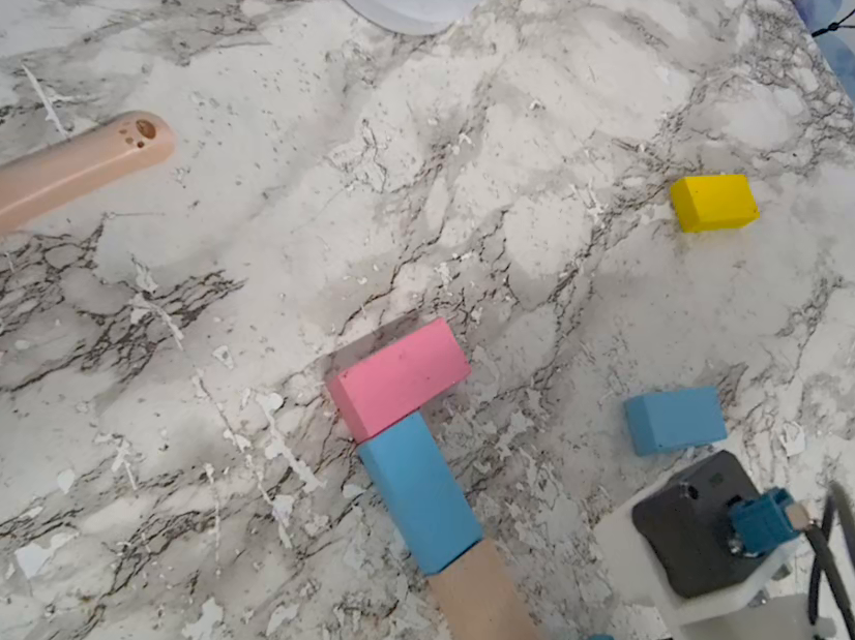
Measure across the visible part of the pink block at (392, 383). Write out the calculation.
Physical size ≈ 6.3 cm
Opposite edges: (339, 412), (460, 348)
Size in the image = √((460 - 339)² + (412 - 348)²) = 137 px
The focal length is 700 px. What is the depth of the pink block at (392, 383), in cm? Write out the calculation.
Distance = focal length · physical size / size in the image = 700 · 6.3 / 137 = 32.2 cm
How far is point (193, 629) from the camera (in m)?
0.250
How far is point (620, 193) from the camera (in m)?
0.425
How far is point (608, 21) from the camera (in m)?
0.473
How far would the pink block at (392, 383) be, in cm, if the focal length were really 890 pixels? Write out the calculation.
Distance = focal length · physical size / size in the image = 890 · 6.3 / 137 = 40.9 cm
